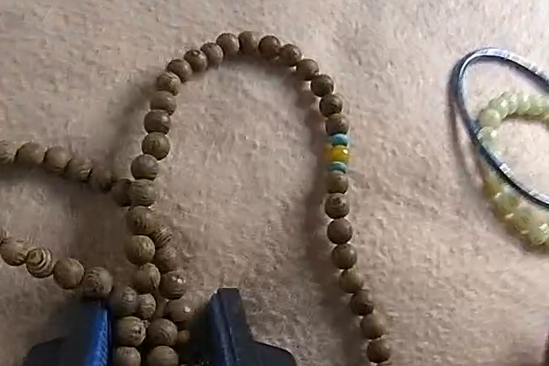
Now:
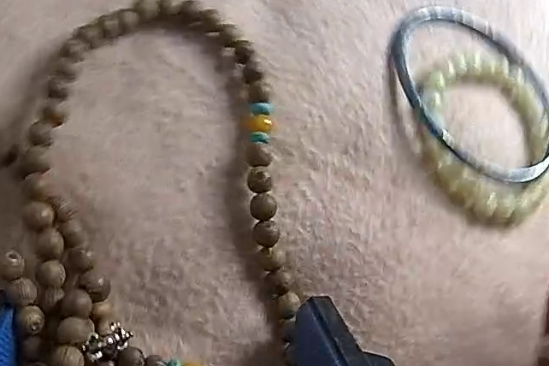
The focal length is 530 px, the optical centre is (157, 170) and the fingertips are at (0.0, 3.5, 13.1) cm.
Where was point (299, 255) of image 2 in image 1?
[380, 278]
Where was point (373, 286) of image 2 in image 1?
[446, 308]
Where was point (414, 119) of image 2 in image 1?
[474, 153]
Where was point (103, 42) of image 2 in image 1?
[191, 76]
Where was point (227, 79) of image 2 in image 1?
[307, 113]
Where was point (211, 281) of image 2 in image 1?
[289, 307]
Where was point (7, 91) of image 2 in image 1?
[100, 122]
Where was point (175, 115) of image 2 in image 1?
[262, 148]
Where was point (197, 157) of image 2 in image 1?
[283, 189]
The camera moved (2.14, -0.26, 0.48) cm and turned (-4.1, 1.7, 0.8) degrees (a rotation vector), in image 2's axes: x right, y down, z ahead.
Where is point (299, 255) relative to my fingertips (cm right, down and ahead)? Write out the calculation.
Same point in image 1: (380, 278)
Lens distortion: too large to triangulate
Depth by eye ≈ 14.1 cm
Right of the camera ≈ 3.9 cm
Down from the camera ≈ 2.4 cm
Offset = (right, down, depth) - fingertips = (3.9, 2.4, 14.1) - (0.0, 3.5, 13.1) = (3.9, -1.1, 1.0) cm
Between the fingers? maybe
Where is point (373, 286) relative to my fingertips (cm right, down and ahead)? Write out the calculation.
Same point in image 1: (446, 308)
Lens distortion: too large to triangulate
Depth by eye ≈ 14.0 cm
Right of the camera ≈ 6.2 cm
Down from the camera ≈ 3.3 cm
Offset = (right, down, depth) - fingertips = (6.2, 3.3, 14.0) - (0.0, 3.5, 13.1) = (6.2, -0.2, 0.9) cm
Between the fingers? no
